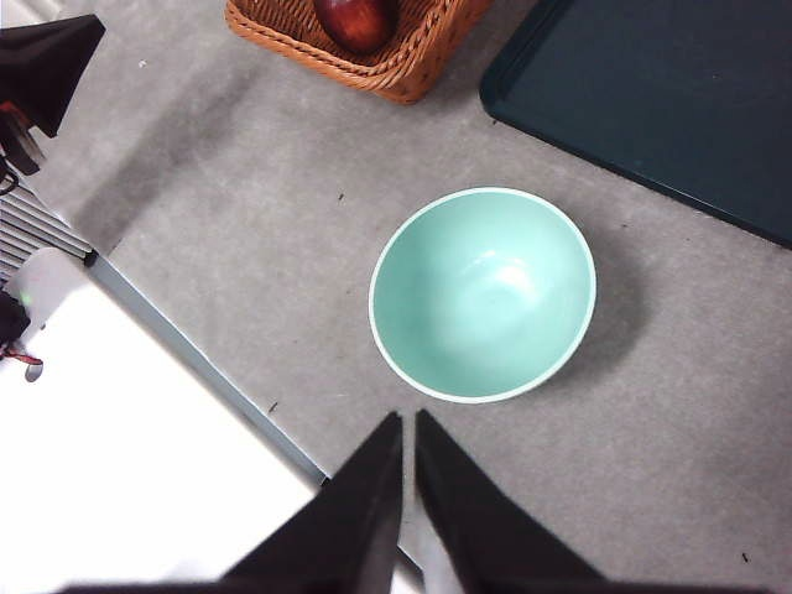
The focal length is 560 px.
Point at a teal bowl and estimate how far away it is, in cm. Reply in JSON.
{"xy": [483, 292], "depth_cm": 34.4}
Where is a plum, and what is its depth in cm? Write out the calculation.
Pixel: (358, 19)
Opposite edges: (323, 27), (396, 27)
Size in pixels = 396 - 323 = 73 px
Real size ~ 5.5 cm
Depth = focal length * real size / size in pixels = 560 * 5.5 / 73 = 42.2 cm
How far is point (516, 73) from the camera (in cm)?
39.3
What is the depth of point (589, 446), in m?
0.30
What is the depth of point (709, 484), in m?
0.27
